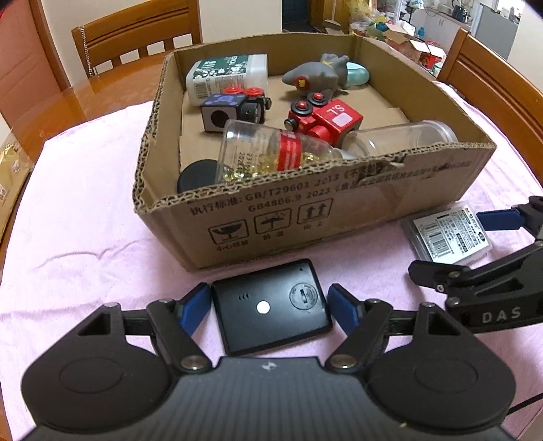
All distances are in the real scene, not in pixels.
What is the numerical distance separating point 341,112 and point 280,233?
0.12m

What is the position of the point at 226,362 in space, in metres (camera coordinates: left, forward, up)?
(0.011, 0.060, -0.036)

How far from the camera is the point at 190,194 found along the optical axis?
10.4 centimetres

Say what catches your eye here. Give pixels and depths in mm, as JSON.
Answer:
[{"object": "grey toy", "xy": [316, 76], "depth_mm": 210}, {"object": "black toy train", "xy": [231, 109], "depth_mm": 188}, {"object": "cardboard box", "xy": [339, 217], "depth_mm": 151}, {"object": "red toy train", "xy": [326, 119], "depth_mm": 181}]

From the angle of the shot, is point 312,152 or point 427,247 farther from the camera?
point 427,247

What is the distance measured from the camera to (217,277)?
16.3cm

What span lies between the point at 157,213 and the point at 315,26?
3996 mm

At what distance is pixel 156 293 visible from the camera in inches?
6.15

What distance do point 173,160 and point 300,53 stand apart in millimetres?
227

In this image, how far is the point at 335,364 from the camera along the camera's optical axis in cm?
5.8

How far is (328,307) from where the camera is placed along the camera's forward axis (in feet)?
0.47

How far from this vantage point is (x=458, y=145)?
119 millimetres

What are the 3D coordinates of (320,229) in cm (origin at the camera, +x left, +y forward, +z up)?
(-3.3, 15.7, -0.1)

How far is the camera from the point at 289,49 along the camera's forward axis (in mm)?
261

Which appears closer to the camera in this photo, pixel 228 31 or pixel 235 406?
pixel 235 406

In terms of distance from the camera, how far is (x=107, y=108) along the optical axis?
291 millimetres

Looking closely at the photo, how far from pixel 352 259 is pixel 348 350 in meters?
0.11

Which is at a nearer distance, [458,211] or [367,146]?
[367,146]
